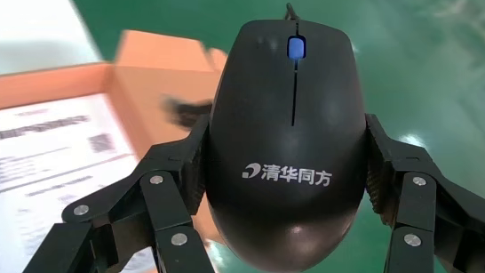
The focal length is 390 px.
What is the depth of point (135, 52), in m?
0.434
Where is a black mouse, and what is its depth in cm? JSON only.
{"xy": [286, 140], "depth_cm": 12.4}
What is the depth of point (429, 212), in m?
0.099
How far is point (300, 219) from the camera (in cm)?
12.2
